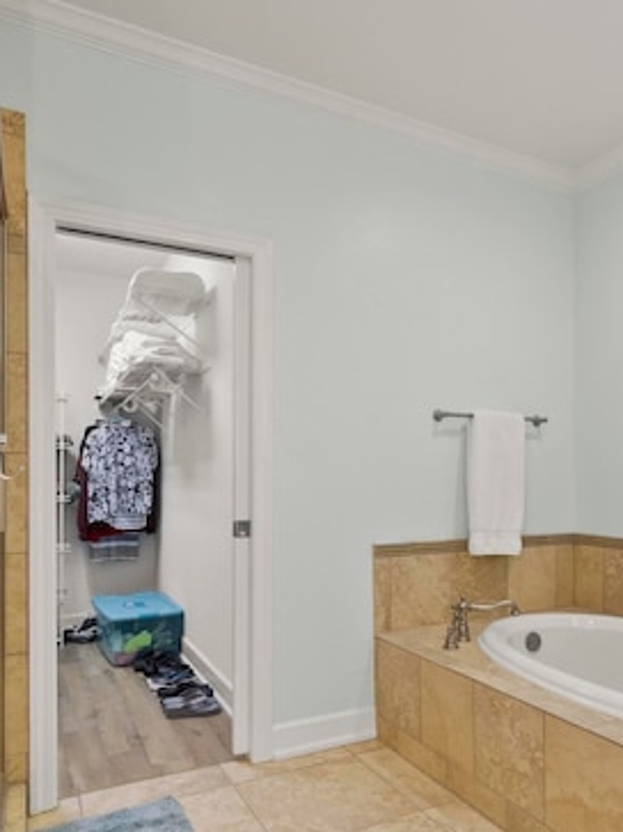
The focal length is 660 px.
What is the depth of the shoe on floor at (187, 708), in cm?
299.5
